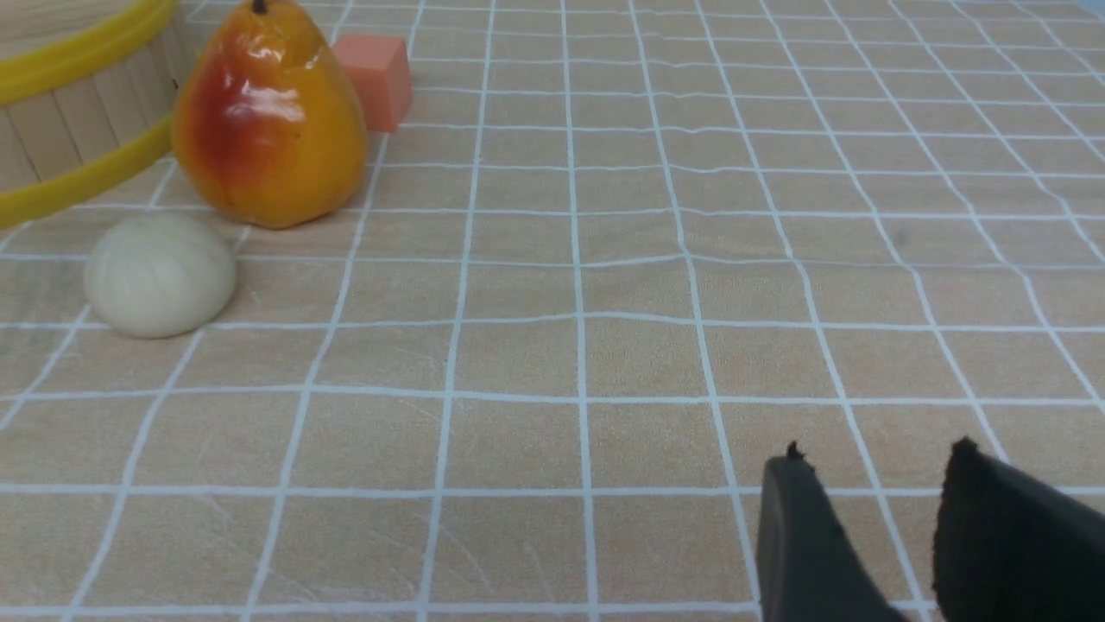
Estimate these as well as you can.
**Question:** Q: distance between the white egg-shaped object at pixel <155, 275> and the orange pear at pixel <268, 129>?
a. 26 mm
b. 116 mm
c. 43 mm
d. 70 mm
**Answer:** d

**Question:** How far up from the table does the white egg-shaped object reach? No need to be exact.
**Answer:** 33 mm

